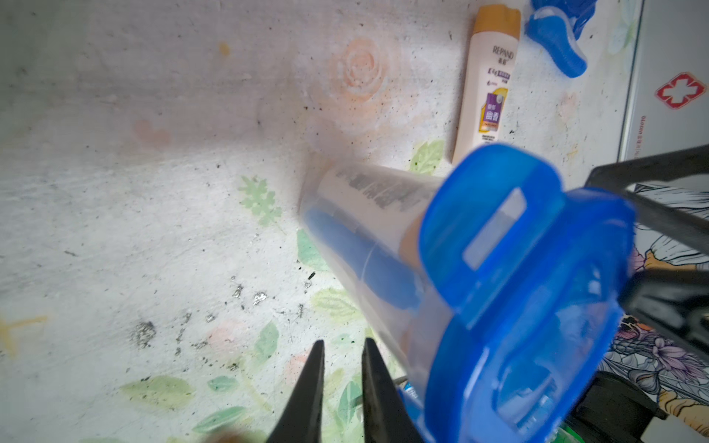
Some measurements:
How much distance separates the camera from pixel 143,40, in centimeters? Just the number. 12.3
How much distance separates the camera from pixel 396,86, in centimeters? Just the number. 19.1
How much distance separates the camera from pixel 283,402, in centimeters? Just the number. 21.8
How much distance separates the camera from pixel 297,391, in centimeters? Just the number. 6.9
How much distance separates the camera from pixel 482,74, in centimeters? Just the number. 19.9
